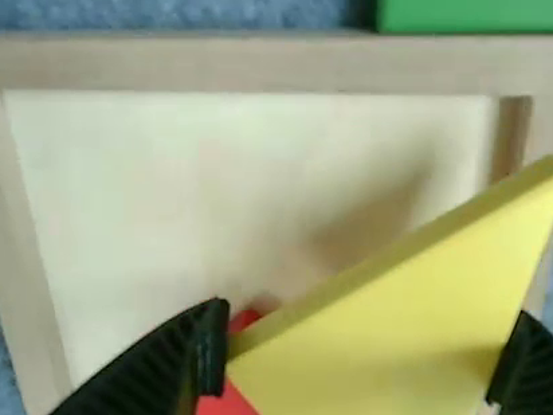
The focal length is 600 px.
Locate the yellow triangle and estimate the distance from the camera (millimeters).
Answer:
(397, 324), 104 millimeters

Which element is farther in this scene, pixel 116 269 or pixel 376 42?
pixel 116 269

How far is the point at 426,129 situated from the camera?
0.119 meters

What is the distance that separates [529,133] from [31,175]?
10.0 centimetres

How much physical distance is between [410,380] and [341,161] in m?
0.044

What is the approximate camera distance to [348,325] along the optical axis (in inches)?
4.12

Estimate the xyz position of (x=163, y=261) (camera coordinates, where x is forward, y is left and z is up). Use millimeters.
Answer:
(137, 26, -12)

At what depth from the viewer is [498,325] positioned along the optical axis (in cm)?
10.3

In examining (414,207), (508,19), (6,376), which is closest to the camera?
(508,19)

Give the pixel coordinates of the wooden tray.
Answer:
(238, 62)

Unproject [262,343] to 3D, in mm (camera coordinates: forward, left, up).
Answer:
(108, 3, -24)

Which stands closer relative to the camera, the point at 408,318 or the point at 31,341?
the point at 408,318

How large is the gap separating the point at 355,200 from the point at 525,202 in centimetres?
4.0

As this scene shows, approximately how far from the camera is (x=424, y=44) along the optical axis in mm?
105

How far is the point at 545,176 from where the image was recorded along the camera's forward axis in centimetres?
9.5

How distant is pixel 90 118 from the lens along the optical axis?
0.401 feet

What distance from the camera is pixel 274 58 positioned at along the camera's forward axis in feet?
0.356

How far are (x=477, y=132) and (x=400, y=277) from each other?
0.037m

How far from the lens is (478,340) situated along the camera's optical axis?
10.4cm
